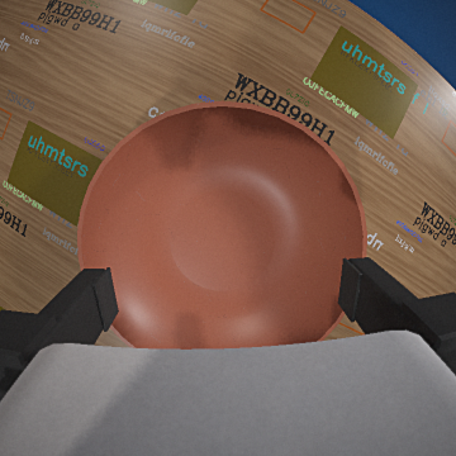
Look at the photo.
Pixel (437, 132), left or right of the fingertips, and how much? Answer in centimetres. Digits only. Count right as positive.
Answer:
+17.6
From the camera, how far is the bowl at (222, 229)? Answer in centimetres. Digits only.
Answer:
20.6
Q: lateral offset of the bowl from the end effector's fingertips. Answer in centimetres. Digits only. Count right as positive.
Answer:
-0.2
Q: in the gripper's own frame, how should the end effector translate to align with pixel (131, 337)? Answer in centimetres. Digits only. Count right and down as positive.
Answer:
-6.5, +6.7
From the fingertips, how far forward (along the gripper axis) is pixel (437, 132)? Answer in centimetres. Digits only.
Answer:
9.6
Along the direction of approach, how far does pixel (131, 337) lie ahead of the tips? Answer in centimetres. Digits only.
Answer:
5.3
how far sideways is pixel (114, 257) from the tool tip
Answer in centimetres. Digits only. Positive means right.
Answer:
-7.6
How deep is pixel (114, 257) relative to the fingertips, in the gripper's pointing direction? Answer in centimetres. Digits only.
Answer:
7.2
